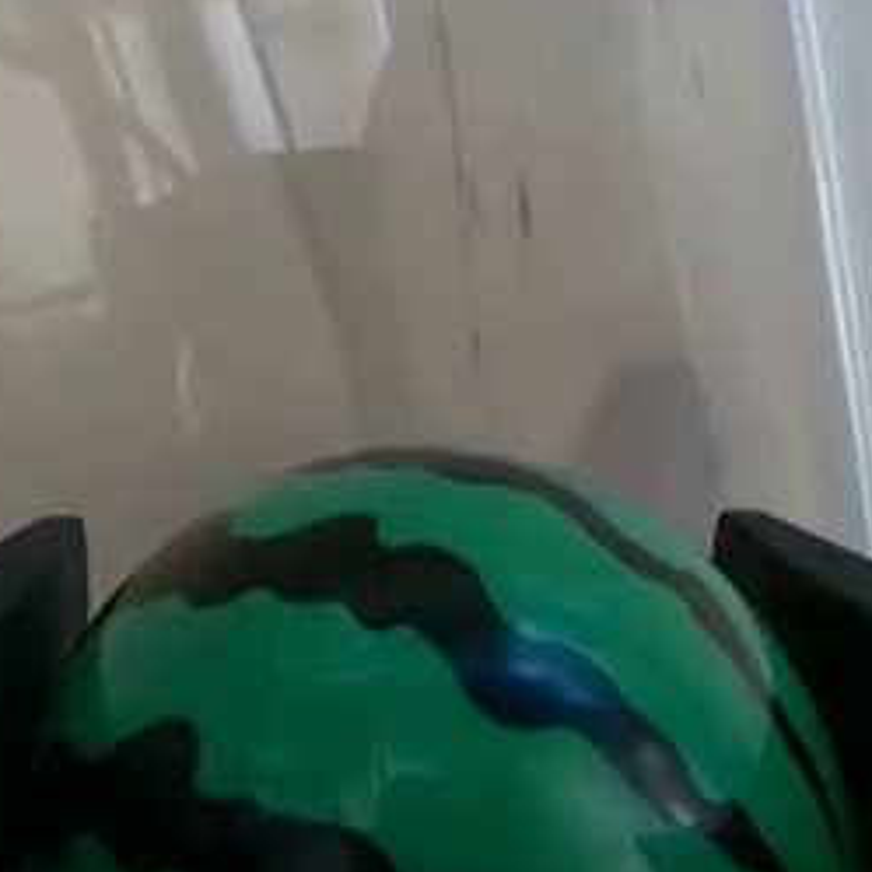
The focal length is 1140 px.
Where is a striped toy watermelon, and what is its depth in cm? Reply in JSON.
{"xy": [436, 768], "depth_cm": 6.5}
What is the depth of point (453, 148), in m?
0.127
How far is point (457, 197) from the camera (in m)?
0.128
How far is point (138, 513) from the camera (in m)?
0.133
